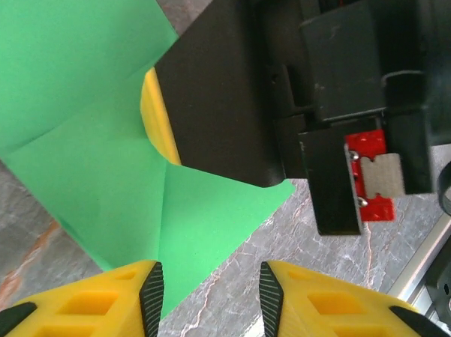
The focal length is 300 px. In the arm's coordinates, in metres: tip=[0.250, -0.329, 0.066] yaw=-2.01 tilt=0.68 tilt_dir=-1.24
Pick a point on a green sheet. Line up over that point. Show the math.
Green sheet: at (63, 52)
Where the gripper would land: (155, 237)
Error right in the image ≈ -0.040 m
Error up in the image ≈ 0.082 m
Image right, in the arm's axes = (cos(yaw), sin(yaw)) = (cos(-2.01), sin(-2.01)) = (-0.425, -0.905)
Image up, in the arm's axes = (-sin(yaw), cos(yaw)) = (0.905, -0.425)
Move = error right · image right + error up · image up = -0.040 · (-0.425, -0.905) + 0.082 · (0.905, -0.425) = (0.091, 0.001) m
Goal = tip + move = (0.250, -0.329) + (0.091, 0.001) = (0.341, -0.328) m
Length of the move = √(0.091² + 0.001²) = 0.091 m
Already lined up (within 0.02 m)? 0.091 ≥ 0.02, so no
